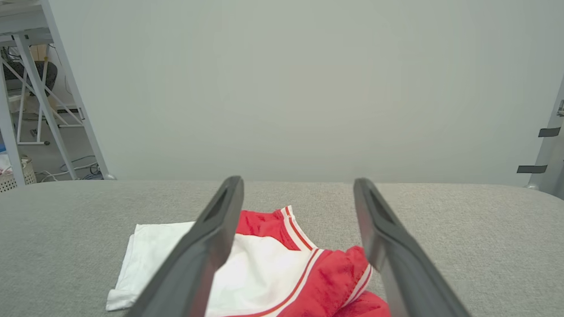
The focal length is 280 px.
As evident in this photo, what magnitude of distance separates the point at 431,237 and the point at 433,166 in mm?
402

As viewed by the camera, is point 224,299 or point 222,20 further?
point 222,20

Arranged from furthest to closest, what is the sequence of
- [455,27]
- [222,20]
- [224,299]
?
[222,20] → [455,27] → [224,299]

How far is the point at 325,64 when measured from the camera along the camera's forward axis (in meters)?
0.616

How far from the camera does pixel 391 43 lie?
57.4 cm

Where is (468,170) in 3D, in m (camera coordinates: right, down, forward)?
(0.458, 0.030, 0.662)

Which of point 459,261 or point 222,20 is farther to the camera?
point 222,20

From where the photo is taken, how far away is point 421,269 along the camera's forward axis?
0.068 metres

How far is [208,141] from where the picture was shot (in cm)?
75.6

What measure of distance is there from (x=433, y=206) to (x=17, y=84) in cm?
295.5

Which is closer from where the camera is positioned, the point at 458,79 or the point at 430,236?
the point at 430,236

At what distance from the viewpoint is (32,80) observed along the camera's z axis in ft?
4.140

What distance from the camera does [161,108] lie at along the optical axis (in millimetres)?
741

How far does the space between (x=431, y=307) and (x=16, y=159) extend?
4.955 feet

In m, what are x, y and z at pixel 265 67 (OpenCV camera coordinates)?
(-0.038, -0.211, 0.645)

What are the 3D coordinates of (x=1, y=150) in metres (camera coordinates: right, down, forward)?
(-1.496, -0.041, 1.447)

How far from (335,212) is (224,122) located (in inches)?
17.13

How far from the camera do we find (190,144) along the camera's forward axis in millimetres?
770

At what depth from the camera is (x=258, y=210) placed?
0.405m

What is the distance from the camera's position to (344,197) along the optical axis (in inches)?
17.09

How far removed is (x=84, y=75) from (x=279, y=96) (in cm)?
53.7

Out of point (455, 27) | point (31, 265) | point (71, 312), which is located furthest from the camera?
point (455, 27)

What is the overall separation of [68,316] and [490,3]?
80.0 cm
